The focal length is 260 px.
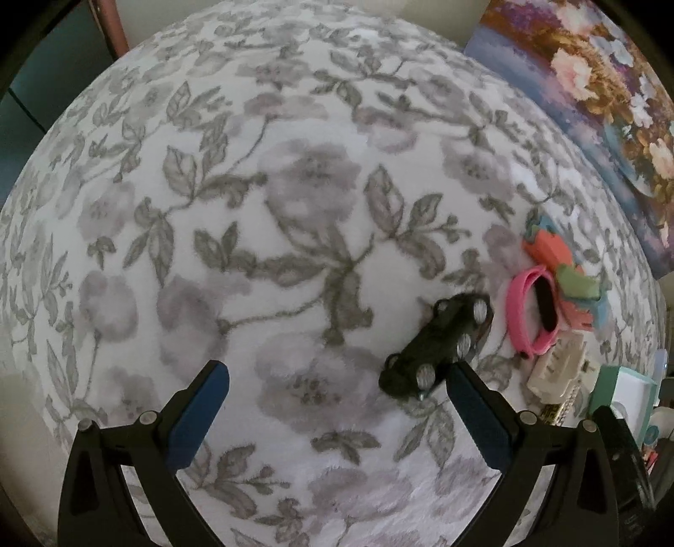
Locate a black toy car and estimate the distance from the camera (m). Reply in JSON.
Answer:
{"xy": [438, 343], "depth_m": 0.116}

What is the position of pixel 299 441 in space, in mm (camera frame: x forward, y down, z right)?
(124, 84, -20)

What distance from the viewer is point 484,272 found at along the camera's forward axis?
0.503 feet

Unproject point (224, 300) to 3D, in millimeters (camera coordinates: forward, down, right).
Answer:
(134, 6, -61)

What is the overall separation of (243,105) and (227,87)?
0.04m

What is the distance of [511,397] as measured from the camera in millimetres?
140

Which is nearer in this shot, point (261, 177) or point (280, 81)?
point (261, 177)

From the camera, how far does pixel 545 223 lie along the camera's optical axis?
0.488 ft

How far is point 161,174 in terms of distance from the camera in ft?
0.47

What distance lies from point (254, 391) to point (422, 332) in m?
0.10

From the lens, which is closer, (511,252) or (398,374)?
(398,374)

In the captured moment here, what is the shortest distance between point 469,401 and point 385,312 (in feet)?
0.23

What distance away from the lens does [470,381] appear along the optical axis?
8.8 cm

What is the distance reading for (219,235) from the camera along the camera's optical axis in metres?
0.14

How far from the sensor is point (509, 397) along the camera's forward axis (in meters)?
0.14

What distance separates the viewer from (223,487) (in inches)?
4.42

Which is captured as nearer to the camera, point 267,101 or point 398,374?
point 398,374

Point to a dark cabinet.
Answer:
(38, 93)

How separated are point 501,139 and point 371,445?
0.916ft
